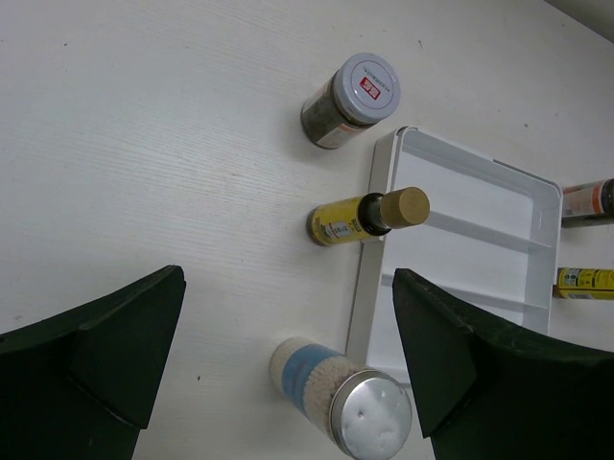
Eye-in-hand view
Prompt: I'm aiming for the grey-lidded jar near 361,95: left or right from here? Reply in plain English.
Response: Right for the grey-lidded jar near 361,95.

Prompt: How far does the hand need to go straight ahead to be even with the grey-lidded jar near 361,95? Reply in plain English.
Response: 21.9 centimetres from the fingertips.

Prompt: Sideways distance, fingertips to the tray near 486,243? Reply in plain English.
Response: It comes to 24.8 centimetres to the right.

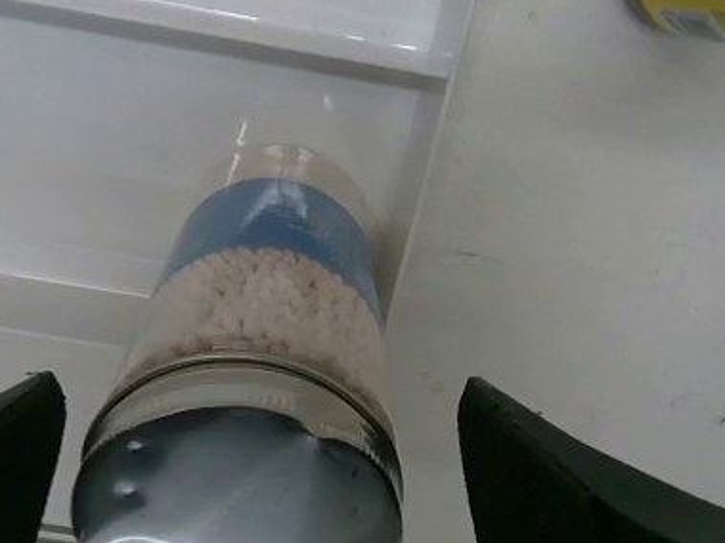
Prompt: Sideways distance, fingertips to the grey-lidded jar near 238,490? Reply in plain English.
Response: It comes to 0.2 centimetres to the left.

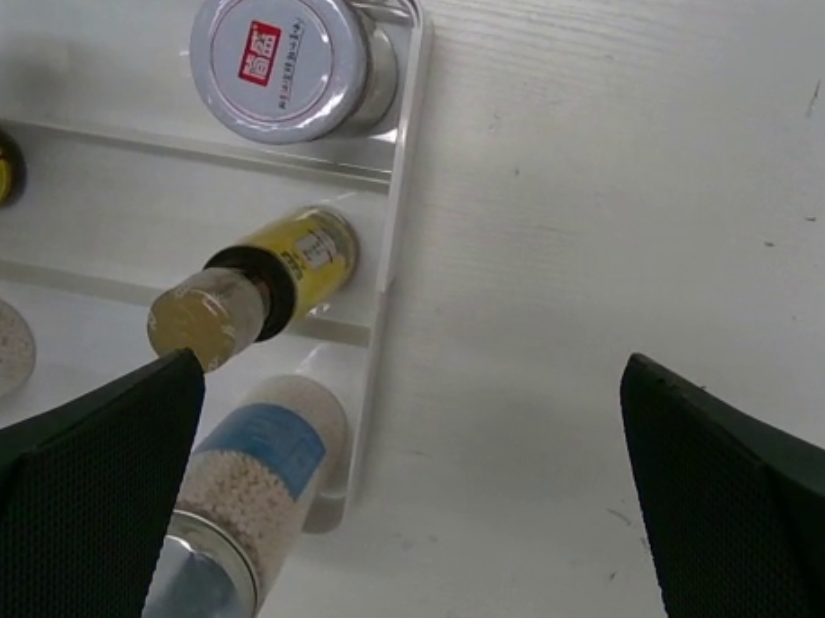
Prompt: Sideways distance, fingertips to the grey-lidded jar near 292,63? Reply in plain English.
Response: It comes to 4.7 centimetres to the left.

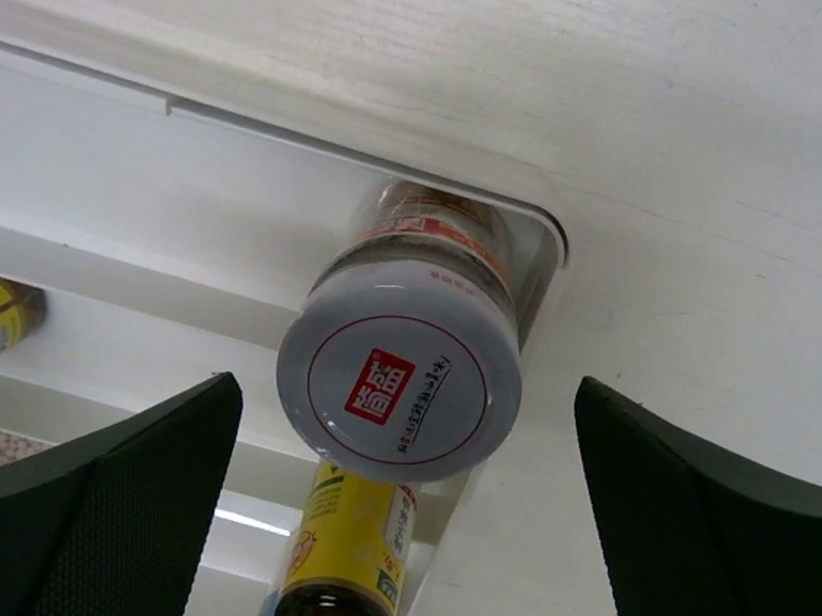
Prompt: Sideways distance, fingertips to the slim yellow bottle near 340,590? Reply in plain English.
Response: It comes to 2.0 centimetres to the left.

